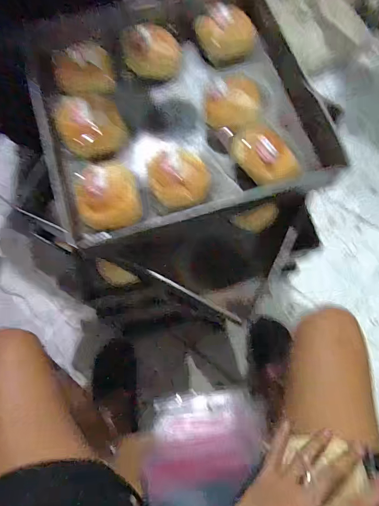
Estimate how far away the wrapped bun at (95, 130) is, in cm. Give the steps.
Opposite edges: (55, 126), (126, 126)
Actual size ≈ 11.5 cm
Size in pixels = 126 - 55 = 71 px
Focal length ≈ 360 px
Depth = focal length × actual size / size in pixels = 360 × 11.5 / 71 = 58.3 cm
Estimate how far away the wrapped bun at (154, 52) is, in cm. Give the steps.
Opposite edges: (122, 52), (181, 52)
Actual size ≈ 10.2 cm
Size in pixels = 181 - 122 = 59 px
Depth = focal length × actual size / size in pixels = 360 × 10.2 / 59 = 62.2 cm
